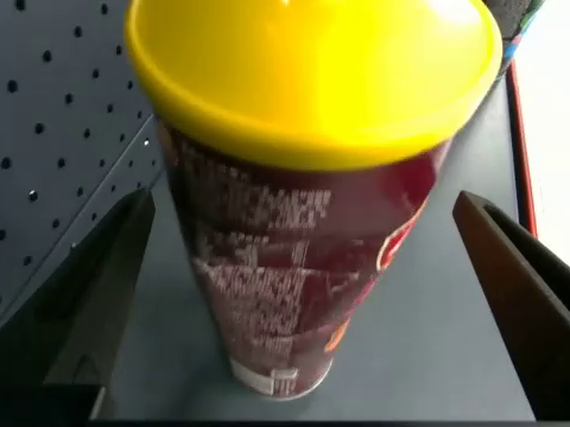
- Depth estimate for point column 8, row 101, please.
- 18.4 centimeters
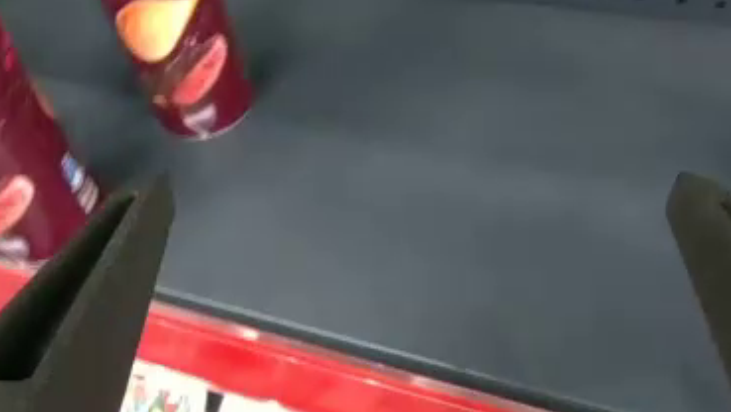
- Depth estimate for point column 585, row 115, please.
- 38.8 centimeters
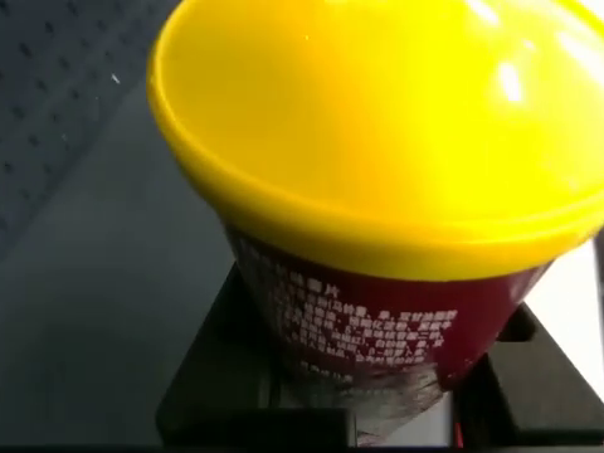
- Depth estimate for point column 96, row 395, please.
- 22.4 centimeters
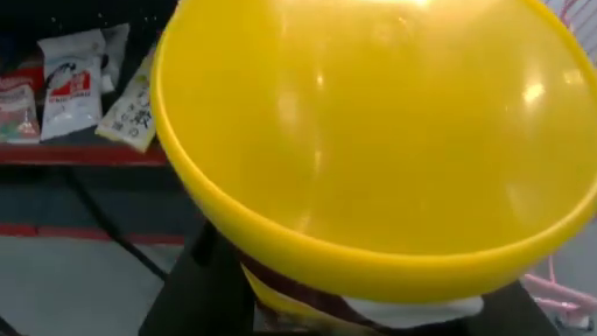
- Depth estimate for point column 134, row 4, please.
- 78.3 centimeters
